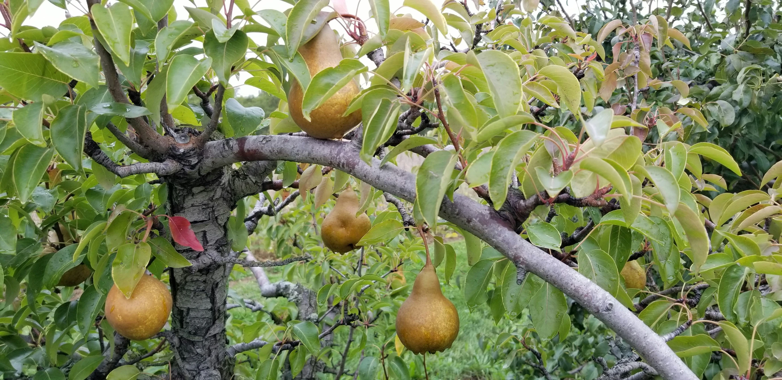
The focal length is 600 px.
| the bare branch at 128,169 distance from viewpoint | 0.673 m. |
| sensor-to-point at 222,57 distance | 0.566 m. |
| the point at 99,115 depth (from camera) | 0.633 m. |
| the ripe pear at 335,104 depth from viewpoint | 0.620 m. |
| the bare branch at 128,169 to the green leaf at 507,163 straight line | 0.430 m. |
| the ripe pear at 335,104 to the point at 45,273 straight line | 0.527 m. |
| distance from the point at 222,57 to the point at 438,169 | 0.233 m. |
| far object the point at 45,273 vs the green leaf at 507,163 | The point at 45,273. |
